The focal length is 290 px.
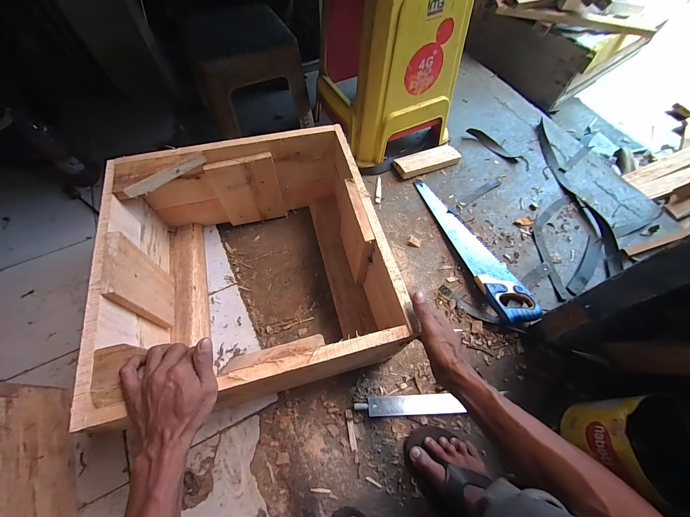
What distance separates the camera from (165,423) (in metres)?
0.337

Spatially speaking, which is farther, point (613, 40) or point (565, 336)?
point (613, 40)

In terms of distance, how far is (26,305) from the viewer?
0.669m

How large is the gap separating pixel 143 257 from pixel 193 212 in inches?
8.79

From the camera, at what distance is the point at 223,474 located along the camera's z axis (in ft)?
1.769

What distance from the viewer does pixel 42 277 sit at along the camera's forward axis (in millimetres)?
711

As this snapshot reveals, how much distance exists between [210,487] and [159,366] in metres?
0.319

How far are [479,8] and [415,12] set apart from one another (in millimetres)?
924

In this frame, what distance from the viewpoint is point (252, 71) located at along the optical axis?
0.747m

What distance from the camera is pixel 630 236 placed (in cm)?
79.9

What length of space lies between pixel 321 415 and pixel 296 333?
0.179 m

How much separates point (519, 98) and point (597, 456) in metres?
1.112

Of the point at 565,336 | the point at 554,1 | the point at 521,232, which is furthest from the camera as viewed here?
the point at 554,1

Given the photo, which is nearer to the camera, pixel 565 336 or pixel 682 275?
pixel 682 275

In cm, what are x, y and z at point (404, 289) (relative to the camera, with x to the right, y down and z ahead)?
(9.6, 5.0, 46.8)

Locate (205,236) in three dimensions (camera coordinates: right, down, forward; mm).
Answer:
(-372, -60, 776)

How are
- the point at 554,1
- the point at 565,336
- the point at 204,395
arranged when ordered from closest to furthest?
the point at 204,395
the point at 565,336
the point at 554,1

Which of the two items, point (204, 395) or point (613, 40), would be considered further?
point (613, 40)

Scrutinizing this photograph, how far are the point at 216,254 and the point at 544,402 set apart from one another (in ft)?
2.739

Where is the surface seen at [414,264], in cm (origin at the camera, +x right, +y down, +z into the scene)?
(18.3, 1.6, 75.8)

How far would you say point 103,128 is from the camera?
957mm

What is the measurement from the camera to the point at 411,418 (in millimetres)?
591

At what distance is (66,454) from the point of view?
52.1 centimetres
